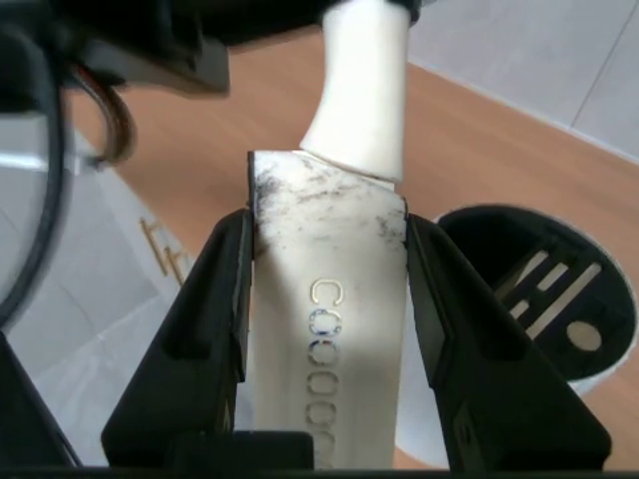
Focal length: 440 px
> How far into the scene is the point at column 566, row 198, counting from the camera?
(A) 2.407 metres
(B) 0.663 metres
(C) 1.263 metres
(D) 4.588 metres
B
> Next: the point at column 626, row 446 or the point at column 208, row 113, which is closer to the camera?
(A) the point at column 626, row 446
(B) the point at column 208, row 113
A
> What is the depth value of the point at column 451, row 120?
(A) 0.266 metres
(B) 0.452 metres
(C) 0.767 metres
(D) 0.157 metres
C
> What's the range from the camera to the point at column 466, row 145?
(A) 0.729 metres
(B) 1.356 metres
(C) 0.392 metres
A
> The point at column 124, row 351 and the point at column 292, row 128: which of them is farther from the lens?
(A) the point at column 292, row 128
(B) the point at column 124, row 351
B
